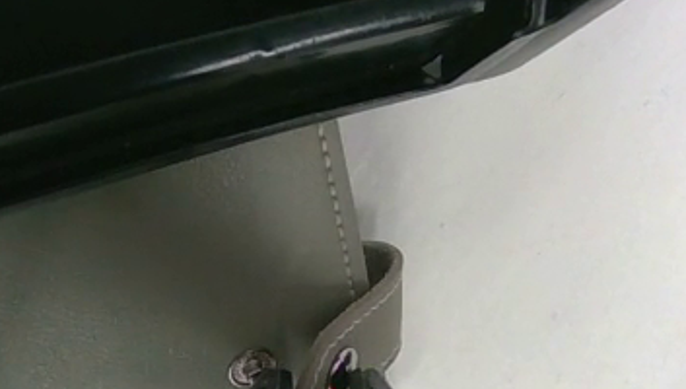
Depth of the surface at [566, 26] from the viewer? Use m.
About 0.106 metres.
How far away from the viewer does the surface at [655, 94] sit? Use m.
That's 0.191 metres.
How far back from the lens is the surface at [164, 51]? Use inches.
3.5 inches, roughly.
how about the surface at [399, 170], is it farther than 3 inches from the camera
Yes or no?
Yes
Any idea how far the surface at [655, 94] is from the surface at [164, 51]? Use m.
Best guess: 0.136 metres.
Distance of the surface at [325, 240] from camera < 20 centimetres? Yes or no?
Yes
